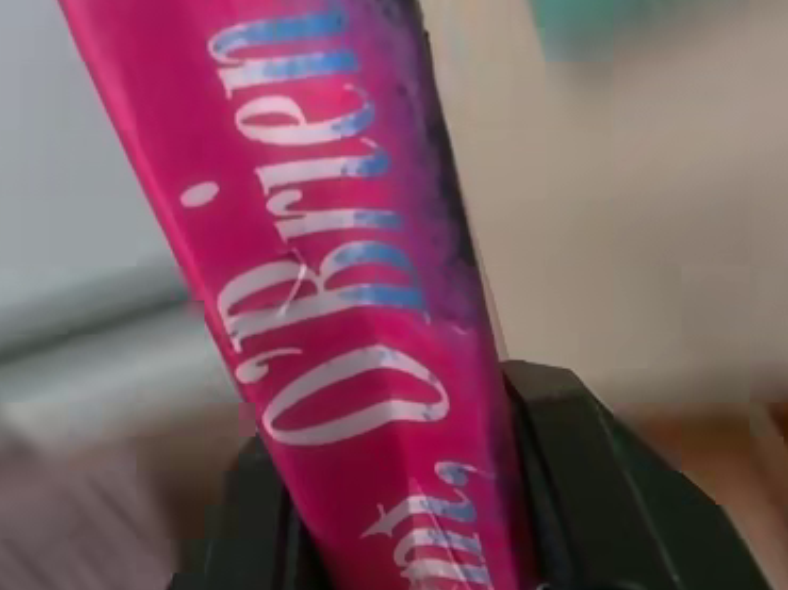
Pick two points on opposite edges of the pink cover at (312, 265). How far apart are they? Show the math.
Actual size ≈ 2.0 cm
Edges: (204, 311), (459, 204)
Size in the image = sqrt((459 - 204)^2 + (311 - 204)^2) = 277 px
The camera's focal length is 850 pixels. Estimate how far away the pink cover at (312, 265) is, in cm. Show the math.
Distance = focal length * actual size / size in the image = 850 * 2.0 / 277 = 6.1 cm
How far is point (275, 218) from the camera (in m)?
0.06
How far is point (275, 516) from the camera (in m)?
0.07
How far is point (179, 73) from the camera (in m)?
0.06
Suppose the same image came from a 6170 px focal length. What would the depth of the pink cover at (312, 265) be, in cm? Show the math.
Distance = focal length * actual size / size in the image = 6170 * 2.0 / 277 = 44.5 cm
